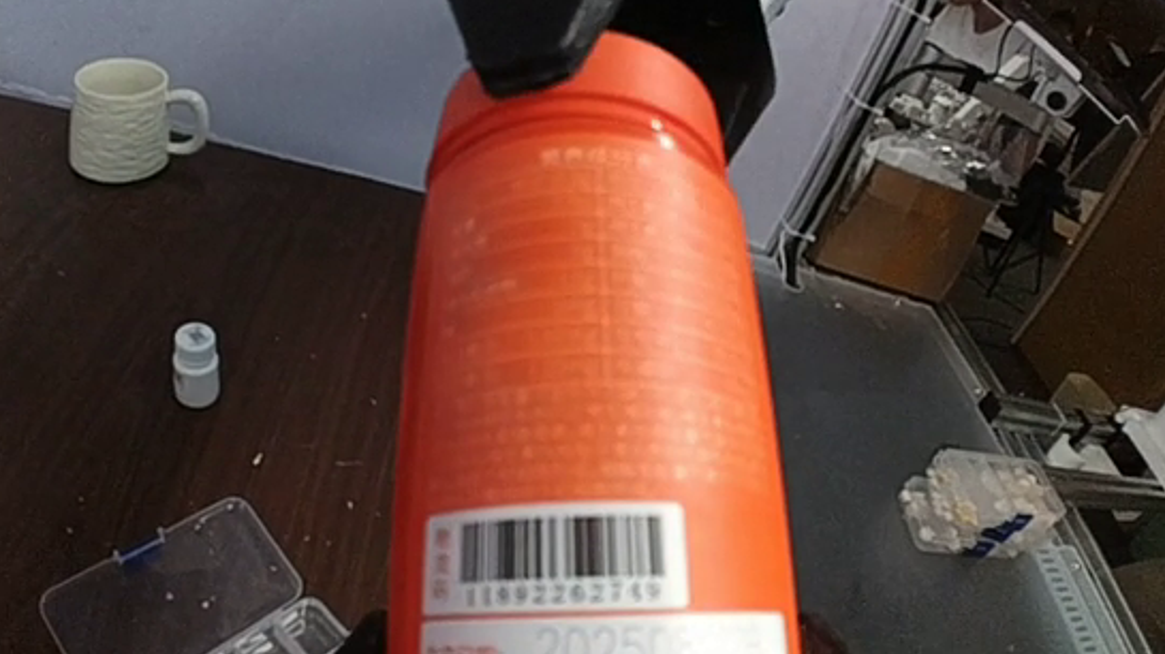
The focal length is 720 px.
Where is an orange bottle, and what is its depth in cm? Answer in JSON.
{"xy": [593, 571], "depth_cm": 6.6}
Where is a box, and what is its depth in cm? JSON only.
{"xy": [901, 234], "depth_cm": 82.4}
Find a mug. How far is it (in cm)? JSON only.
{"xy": [118, 137], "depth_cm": 52.5}
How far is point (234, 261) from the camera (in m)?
0.530
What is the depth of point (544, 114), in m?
0.098
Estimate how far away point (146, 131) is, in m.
0.542
